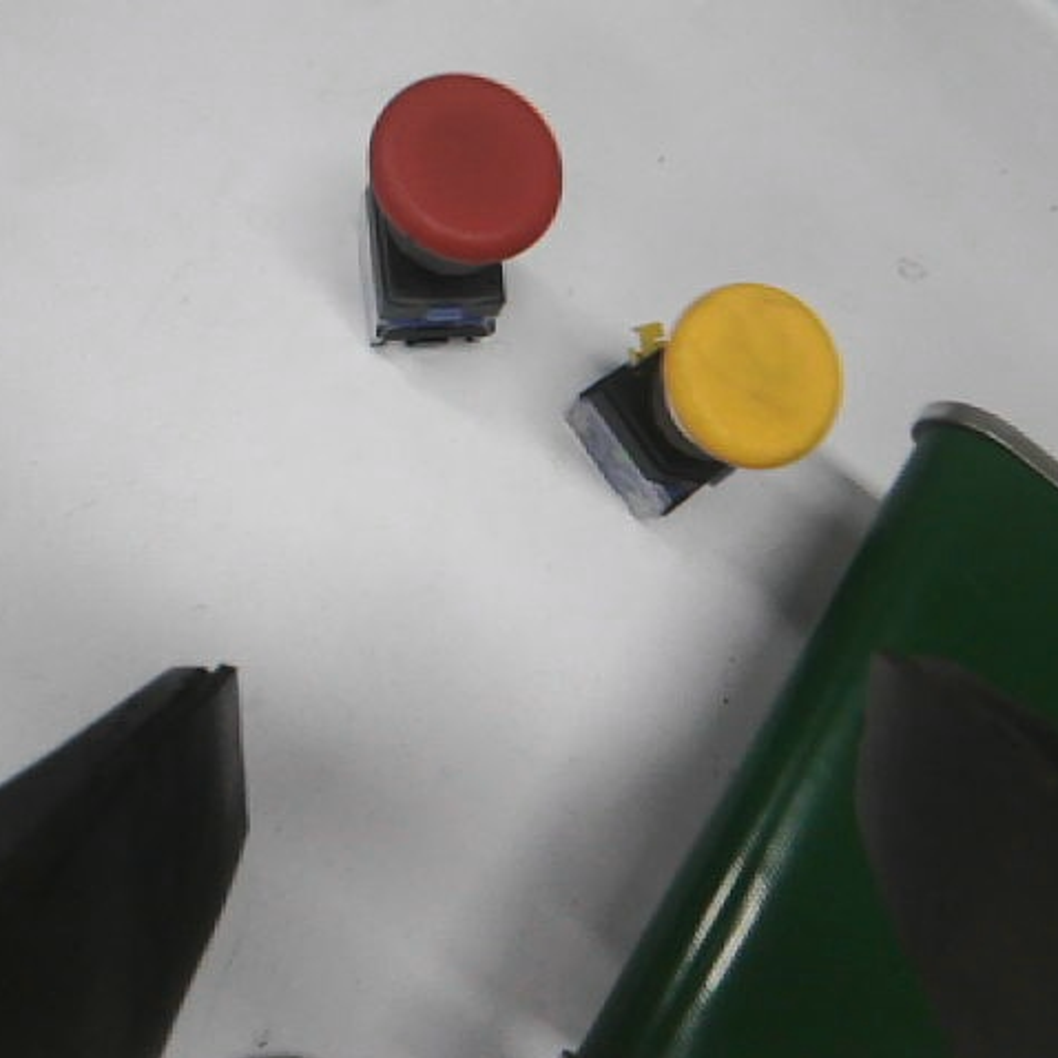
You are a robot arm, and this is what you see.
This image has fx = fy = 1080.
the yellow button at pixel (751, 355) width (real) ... 37 millimetres
